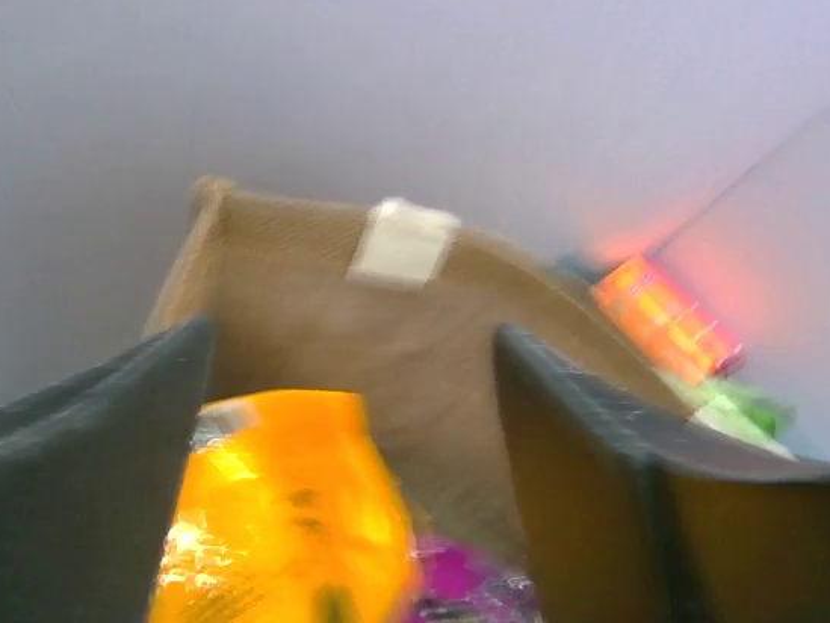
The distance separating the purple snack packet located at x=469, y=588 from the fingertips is 23.0 cm.
